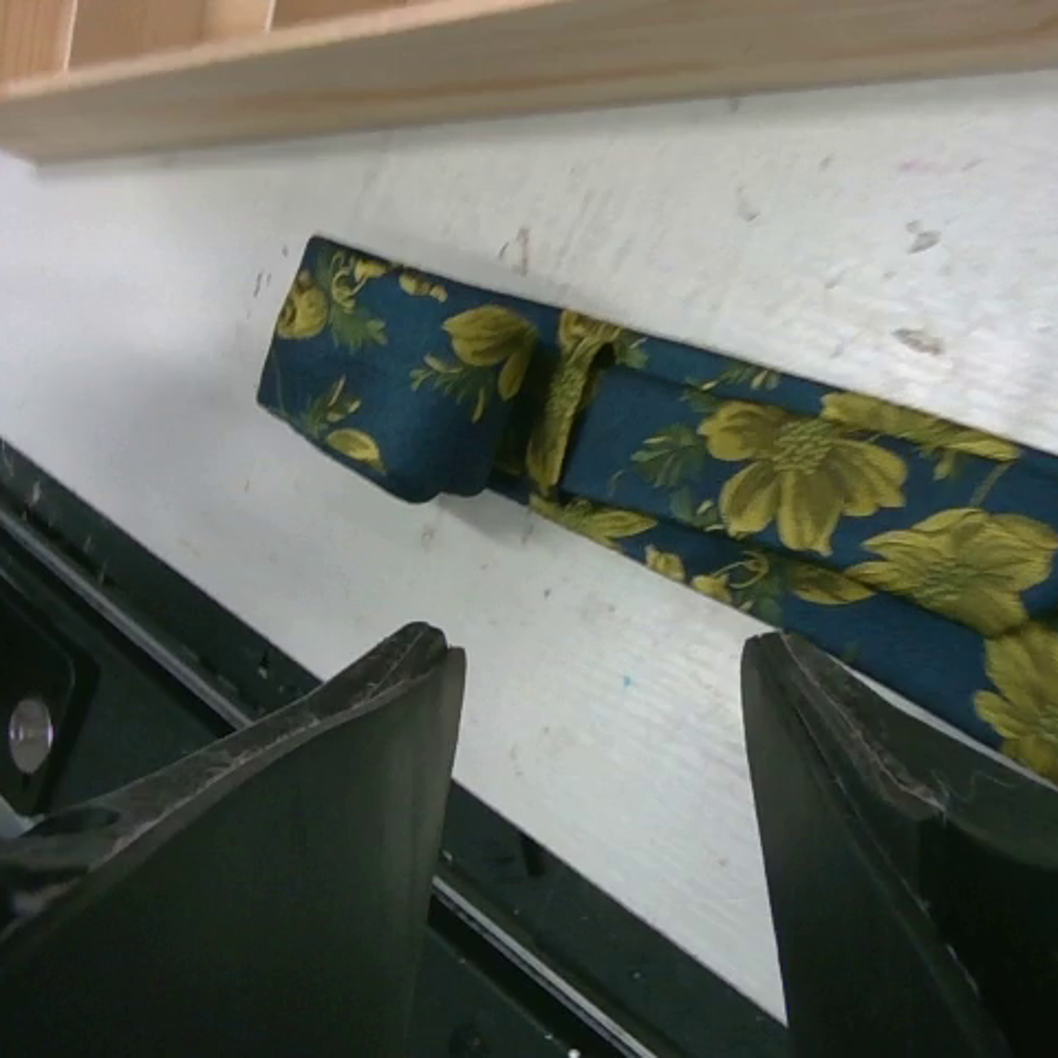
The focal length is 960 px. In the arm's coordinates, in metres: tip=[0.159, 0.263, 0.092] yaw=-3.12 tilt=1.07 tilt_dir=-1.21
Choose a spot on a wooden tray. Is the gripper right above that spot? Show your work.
Wooden tray: pixel (69, 78)
Where the gripper would land: (804, 638)
Gap right in the picture ≈ -0.238 m
Gap up in the picture ≈ 0.188 m
Picture right, in the arm's axes = (cos(yaw), sin(yaw)) = (cos(-3.12), sin(-3.12)) = (-1.000, -0.022)
Picture up, in the arm's axes = (-sin(yaw), cos(yaw)) = (0.022, -1.000)
Move = gap right × picture right + gap up × picture up = -0.238 × (-1.000, -0.022) + 0.188 × (0.022, -1.000) = (0.242, -0.183) m
Goal = tip + move = (0.159, 0.263) + (0.242, -0.183) = (0.401, 0.080) m
Distance to move = √(0.242² + (-0.183)²) = 0.303 m
Lined up (within 0.02 m)? 0.303 ≥ 0.02, so no
